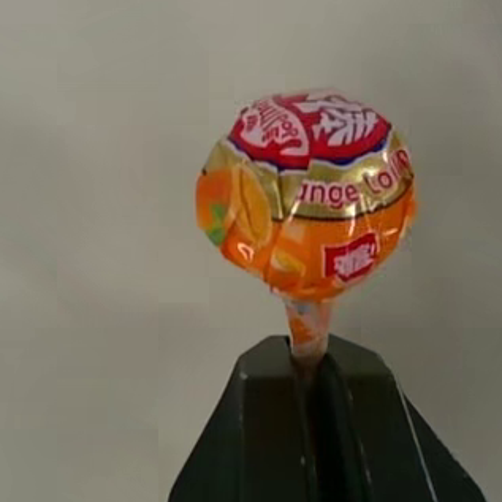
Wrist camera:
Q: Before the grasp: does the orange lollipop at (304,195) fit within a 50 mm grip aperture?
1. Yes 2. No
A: 1
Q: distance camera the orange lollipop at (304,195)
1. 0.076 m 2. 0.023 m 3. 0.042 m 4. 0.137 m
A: 1
